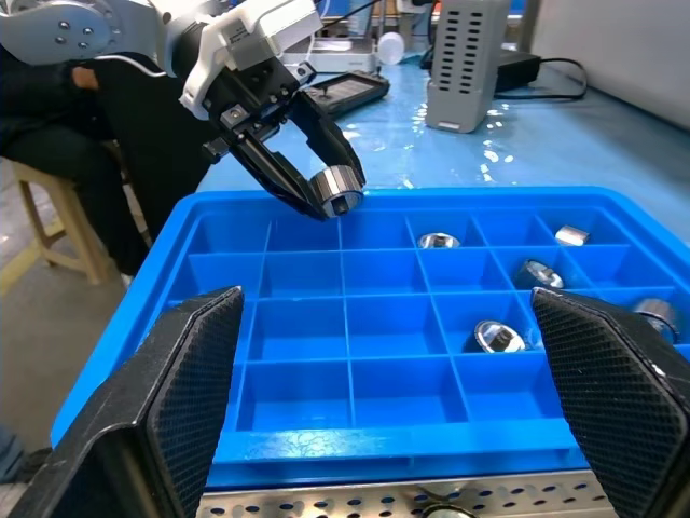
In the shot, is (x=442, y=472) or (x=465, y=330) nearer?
(x=442, y=472)

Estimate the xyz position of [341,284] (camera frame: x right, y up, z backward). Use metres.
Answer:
(0.001, -0.015, -0.291)

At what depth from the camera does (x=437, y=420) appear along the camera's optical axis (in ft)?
0.722

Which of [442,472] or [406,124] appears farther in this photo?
[406,124]

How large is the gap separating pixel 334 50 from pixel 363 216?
704mm

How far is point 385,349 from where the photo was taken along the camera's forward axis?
0.260m

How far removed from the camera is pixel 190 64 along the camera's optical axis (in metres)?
0.280

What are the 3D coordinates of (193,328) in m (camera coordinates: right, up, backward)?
(-0.026, -0.012, -0.075)

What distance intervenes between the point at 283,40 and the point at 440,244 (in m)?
0.177

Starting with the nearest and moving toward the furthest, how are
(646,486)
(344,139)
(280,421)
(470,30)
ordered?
(646,486) < (280,421) < (344,139) < (470,30)

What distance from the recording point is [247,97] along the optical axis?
0.261 meters

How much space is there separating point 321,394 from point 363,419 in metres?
0.026

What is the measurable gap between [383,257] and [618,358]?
8.76 inches

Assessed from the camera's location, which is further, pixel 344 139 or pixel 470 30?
pixel 470 30

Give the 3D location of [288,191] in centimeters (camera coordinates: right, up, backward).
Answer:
(-3.3, 4.5, -26.7)

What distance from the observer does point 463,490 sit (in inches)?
7.13

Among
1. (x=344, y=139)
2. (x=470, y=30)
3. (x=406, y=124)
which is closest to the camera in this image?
(x=344, y=139)

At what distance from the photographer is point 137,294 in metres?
0.233

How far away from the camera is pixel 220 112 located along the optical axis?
10.47 inches

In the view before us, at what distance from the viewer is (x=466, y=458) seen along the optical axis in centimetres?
17.2

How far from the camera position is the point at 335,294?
0.966ft

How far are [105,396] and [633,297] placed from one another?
1.005 feet

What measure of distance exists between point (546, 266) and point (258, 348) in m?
0.208
